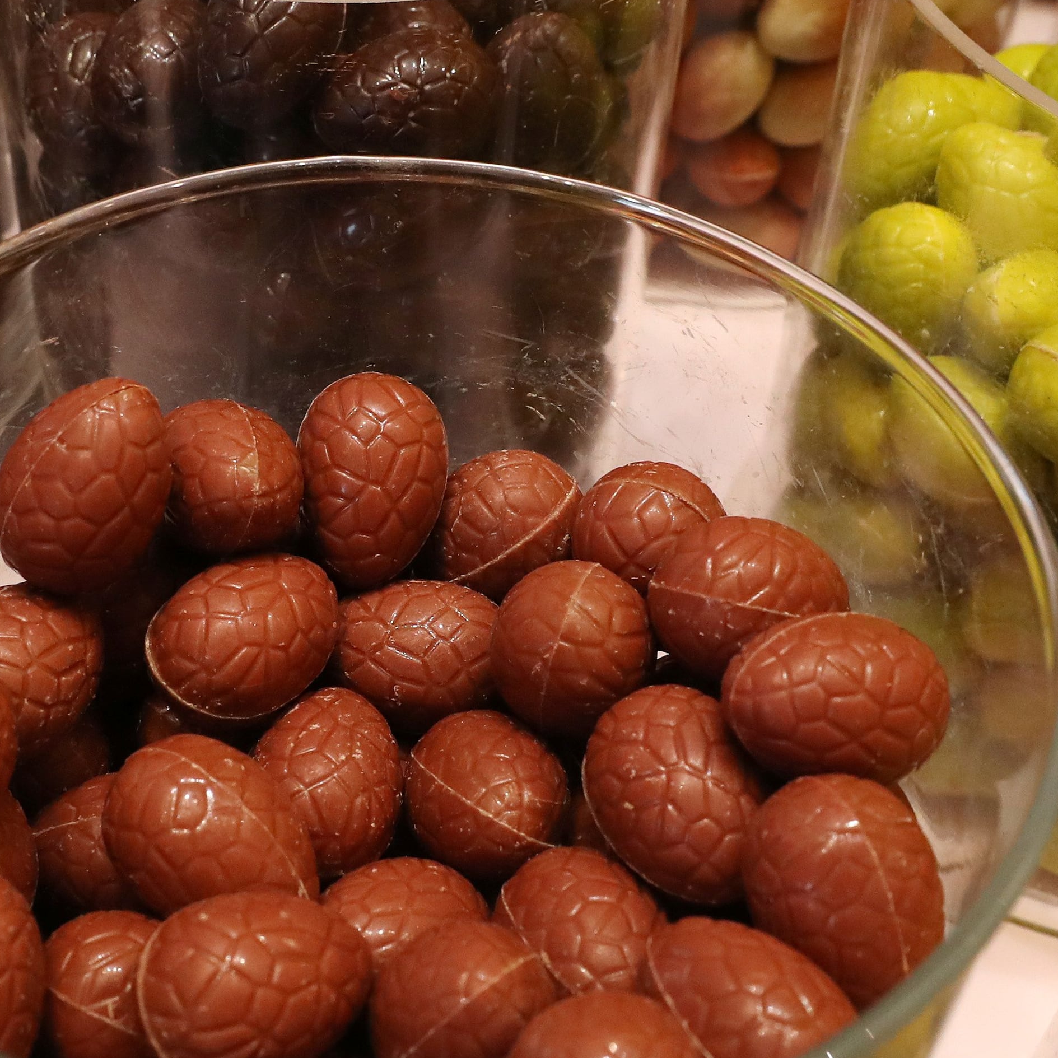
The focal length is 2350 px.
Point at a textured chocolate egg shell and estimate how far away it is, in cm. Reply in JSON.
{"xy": [250, 987], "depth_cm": 29.6}
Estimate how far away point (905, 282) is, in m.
0.404
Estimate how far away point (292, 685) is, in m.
0.366
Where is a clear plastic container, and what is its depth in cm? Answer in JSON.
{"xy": [306, 96], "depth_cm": 42.0}
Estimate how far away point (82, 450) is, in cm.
35.3
